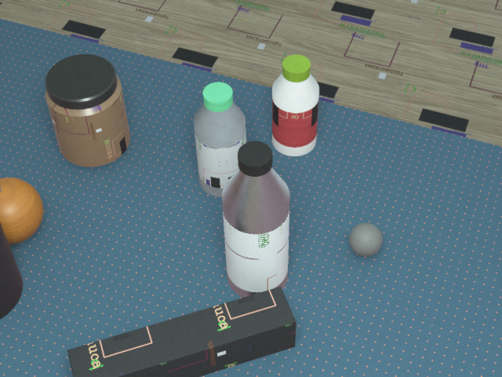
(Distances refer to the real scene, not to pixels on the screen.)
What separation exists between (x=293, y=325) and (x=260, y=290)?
0.066 m

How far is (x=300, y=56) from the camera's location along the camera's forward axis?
0.912 m

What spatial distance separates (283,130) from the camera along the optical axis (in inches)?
37.45

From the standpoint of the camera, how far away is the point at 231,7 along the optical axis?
2.597 meters

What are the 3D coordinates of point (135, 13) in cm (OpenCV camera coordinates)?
(-35.2, -53.1, 258.5)

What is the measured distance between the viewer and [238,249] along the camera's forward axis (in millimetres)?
794

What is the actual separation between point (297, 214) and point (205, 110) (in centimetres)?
15.5

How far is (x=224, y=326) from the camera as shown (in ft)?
2.558

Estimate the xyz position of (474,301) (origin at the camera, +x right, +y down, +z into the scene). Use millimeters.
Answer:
(223, 112, 848)

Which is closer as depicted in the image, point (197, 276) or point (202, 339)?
point (202, 339)

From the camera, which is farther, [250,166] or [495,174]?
[495,174]

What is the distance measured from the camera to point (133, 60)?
1.091 m

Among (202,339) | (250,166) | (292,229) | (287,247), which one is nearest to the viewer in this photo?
(250,166)

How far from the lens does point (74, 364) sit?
2.485 feet

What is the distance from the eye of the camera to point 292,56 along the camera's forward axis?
0.912 m

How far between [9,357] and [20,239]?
12.7cm

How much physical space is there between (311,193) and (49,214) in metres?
0.288

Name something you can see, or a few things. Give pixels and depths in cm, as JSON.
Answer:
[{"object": "jar", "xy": [87, 110], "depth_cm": 90.4}]
